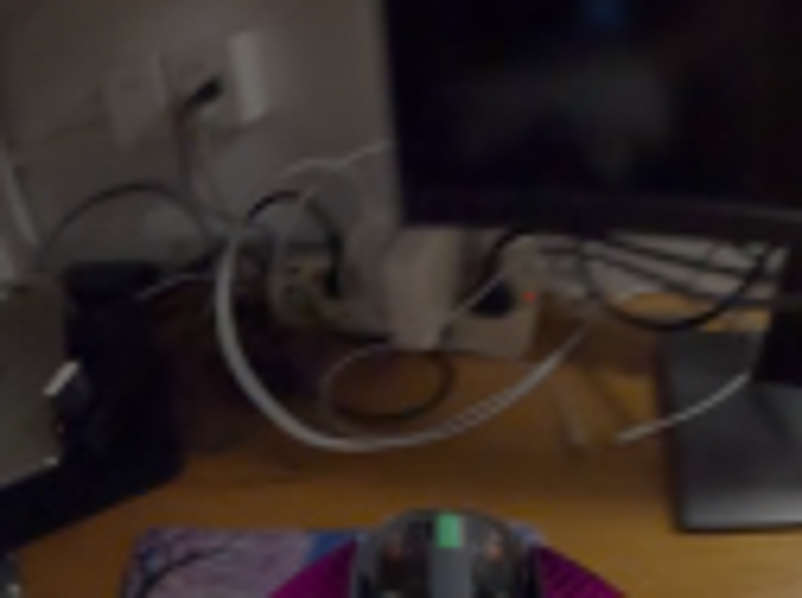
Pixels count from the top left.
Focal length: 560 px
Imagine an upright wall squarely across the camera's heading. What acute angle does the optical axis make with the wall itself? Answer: 57 deg
